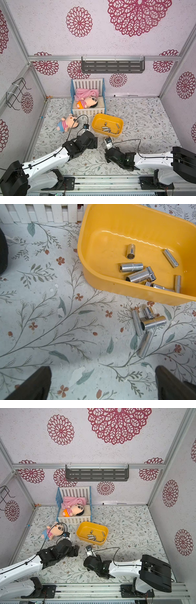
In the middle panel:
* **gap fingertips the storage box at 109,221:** 26.9 centimetres
